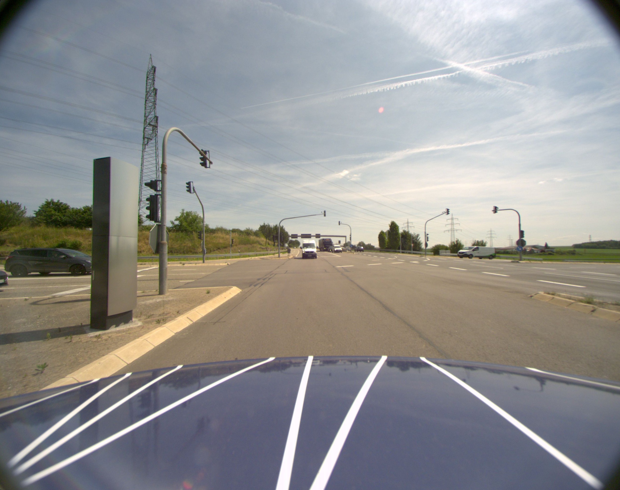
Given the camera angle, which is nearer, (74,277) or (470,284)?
(470,284)

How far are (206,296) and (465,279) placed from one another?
11263mm

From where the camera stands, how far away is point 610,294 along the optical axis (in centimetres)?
726

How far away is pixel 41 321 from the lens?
4767 mm

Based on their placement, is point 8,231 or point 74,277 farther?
point 8,231

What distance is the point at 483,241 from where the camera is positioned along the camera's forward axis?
5390 cm

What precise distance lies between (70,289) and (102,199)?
31.1ft

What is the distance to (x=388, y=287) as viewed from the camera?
838 cm

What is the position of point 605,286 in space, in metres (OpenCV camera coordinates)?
(12.20, 1.60, 9.03)

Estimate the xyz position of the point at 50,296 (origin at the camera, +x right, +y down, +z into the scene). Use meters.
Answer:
(-9.63, 1.82, 8.05)

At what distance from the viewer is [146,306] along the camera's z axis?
5853mm

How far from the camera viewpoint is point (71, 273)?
13.0 meters

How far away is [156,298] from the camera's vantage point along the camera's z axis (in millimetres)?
6883

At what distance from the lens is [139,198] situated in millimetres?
53864

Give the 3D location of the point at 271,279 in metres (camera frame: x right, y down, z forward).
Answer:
(-2.10, 1.69, 11.58)

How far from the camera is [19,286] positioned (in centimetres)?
1038

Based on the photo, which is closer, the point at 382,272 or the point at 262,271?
the point at 382,272

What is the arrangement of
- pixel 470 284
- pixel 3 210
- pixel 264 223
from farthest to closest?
pixel 264 223, pixel 3 210, pixel 470 284

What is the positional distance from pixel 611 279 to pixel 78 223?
54582mm

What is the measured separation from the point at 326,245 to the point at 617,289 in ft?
186

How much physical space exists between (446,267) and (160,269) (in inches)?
706

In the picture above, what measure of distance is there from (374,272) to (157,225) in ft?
36.7

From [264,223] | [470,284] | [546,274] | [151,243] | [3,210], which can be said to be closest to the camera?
[151,243]
